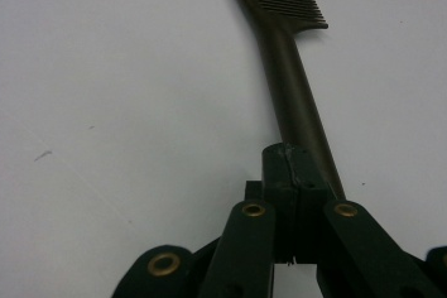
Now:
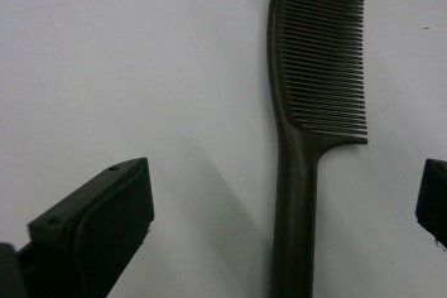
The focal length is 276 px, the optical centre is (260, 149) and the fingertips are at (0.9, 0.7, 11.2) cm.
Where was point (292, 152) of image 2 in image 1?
[267, 25]
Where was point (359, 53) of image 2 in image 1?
out of view
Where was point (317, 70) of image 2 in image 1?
out of view
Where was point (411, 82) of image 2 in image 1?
out of view
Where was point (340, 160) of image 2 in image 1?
[309, 48]
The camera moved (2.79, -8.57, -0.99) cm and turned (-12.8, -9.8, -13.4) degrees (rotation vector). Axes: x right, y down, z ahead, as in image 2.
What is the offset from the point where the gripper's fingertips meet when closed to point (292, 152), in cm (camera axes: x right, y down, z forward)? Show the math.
Same point in image 1: (267, 25)
Lens distortion: small
Without the rotation = (267, 25) rotated by (12.8, 9.8, 13.4) degrees = (361, -52)
Shift in y = -52 - 152 = -204 px
Pixels from centre = -52 - 149 = -201 px
Depth = (focal length × move down - pixels from centre × move ahead) / shift = (276 × (-8.57) - (-201) × (-0.99)) / (-204) = (-2365.32 - 198.99) / (-204) = -2564.31 / (-204) = 12.6 cm
Right of the camera = (x - centre x) × depth / focal length = (292 - 260) × 12.6 / 276 = 1.5 cm
Down from the camera = (y - centre y) × depth / focal length = (152 - 149) × 12.6 / 276 = 0.1 cm
From the fingertips = (right, down, depth) - fingertips = (1.5, 0.1, 12.6) - (0.9, 0.7, 11.2) = (0.6, -0.6, 1.4) cm
Between the fingers? maybe
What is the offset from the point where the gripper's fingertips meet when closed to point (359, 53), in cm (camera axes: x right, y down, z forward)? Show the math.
Same point in image 1: out of view, so can't triangulate
Estimated depth ≈ 14.7 cm
Right of the camera = (x - centre x) × depth / focal length = (359 - 260) × 14.7 / 276 = 5.3 cm
Down from the camera = (y - centre y) × depth / focal length = (53 - 149) × 14.7 / 276 = -5.1 cm
From the fingertips = (right, down, depth) - fingertips = (5.3, -5.1, 14.7) - (0.9, 0.7, 11.2) = (4.4, -5.8, 3.5) cm
Between the fingers? no
